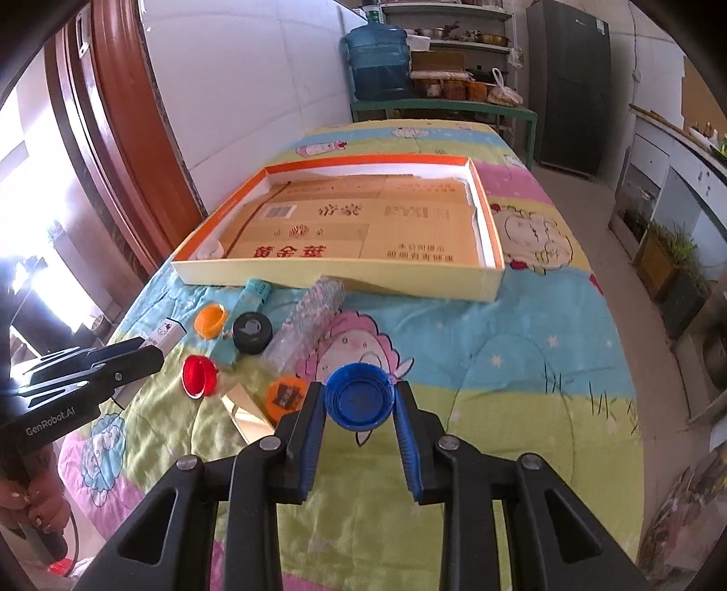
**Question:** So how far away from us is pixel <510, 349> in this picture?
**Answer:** 165 mm

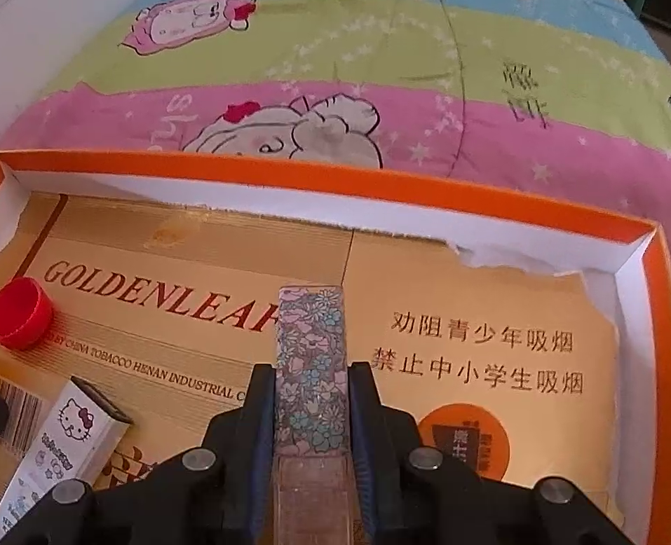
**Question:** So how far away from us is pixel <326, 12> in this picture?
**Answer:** 265 mm

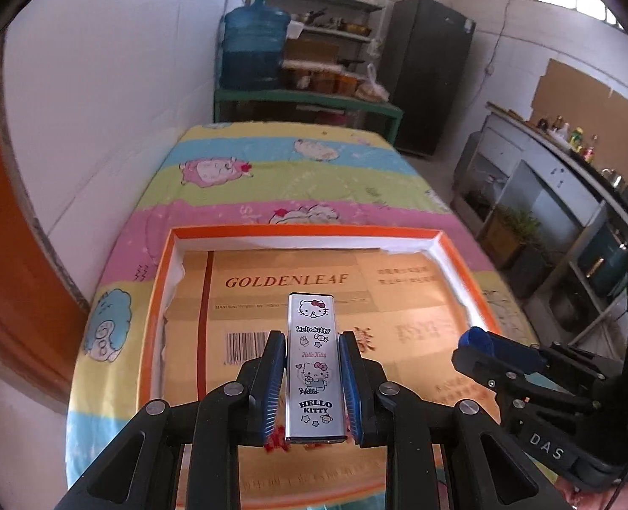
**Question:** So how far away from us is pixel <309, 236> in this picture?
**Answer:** 263 mm

